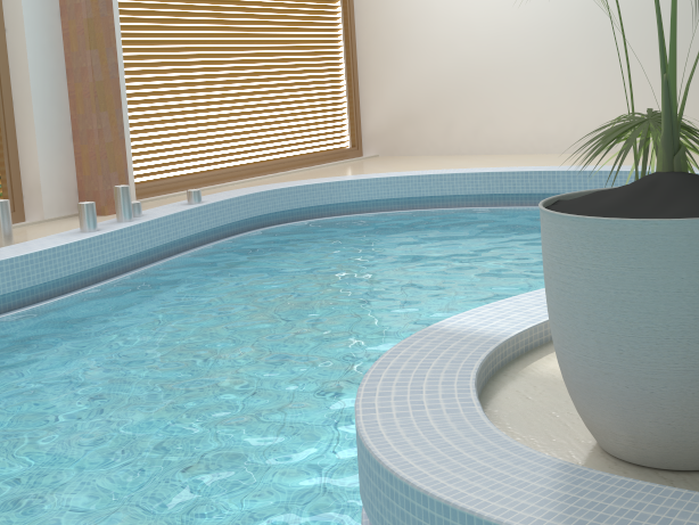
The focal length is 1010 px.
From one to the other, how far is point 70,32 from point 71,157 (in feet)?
3.32

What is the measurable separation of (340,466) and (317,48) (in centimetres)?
940

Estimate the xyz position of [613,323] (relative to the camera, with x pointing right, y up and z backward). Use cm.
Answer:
(62, -14, -236)

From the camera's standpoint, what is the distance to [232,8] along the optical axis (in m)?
10.7

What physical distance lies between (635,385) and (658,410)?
79mm

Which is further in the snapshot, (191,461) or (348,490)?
(191,461)

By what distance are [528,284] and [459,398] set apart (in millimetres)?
3104

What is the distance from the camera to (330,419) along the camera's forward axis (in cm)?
380

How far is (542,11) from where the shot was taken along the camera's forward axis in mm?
11082

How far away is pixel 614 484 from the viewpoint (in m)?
2.24

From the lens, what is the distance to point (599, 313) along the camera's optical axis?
2.38m

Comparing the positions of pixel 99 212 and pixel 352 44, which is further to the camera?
pixel 352 44

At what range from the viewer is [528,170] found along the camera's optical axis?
8969 millimetres

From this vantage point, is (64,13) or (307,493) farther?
(64,13)

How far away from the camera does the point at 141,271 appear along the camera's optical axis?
23.2 feet

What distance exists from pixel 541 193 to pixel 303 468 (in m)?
6.05

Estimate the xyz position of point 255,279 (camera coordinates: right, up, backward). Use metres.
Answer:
(-0.61, -0.11, -6.55)

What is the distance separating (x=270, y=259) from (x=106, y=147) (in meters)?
1.92

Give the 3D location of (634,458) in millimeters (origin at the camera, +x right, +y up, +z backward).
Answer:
(704, -482, -2511)

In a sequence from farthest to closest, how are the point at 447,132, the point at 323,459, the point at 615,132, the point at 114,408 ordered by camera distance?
the point at 447,132, the point at 114,408, the point at 323,459, the point at 615,132

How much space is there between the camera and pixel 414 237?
25.6 feet

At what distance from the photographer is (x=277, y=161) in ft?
36.5

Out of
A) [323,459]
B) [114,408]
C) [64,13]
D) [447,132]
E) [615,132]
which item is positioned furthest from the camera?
[447,132]
